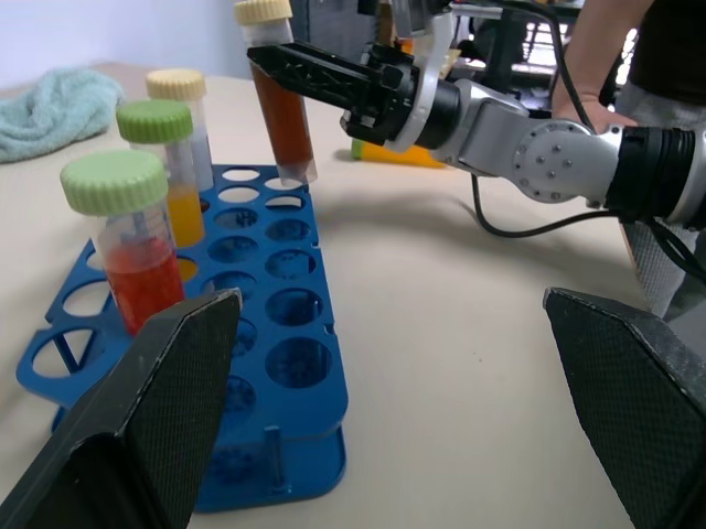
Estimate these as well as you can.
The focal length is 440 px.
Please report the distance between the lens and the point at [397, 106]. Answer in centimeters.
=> 27.3 centimeters
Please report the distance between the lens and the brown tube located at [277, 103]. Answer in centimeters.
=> 27.6 centimeters
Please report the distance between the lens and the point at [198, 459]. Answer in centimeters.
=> 7.5 centimeters
